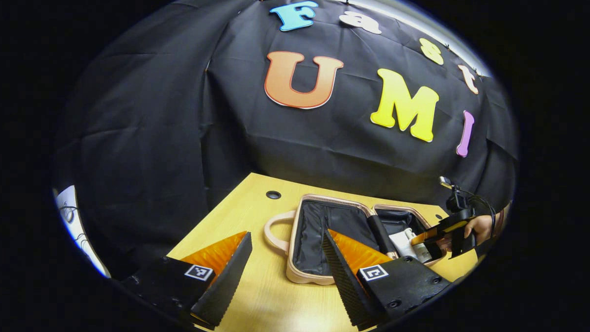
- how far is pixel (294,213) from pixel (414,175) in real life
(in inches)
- About 22.3 inches
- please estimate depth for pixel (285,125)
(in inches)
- About 21.5 inches
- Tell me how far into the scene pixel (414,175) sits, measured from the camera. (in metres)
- About 0.537 metres
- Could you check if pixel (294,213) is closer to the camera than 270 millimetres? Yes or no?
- No
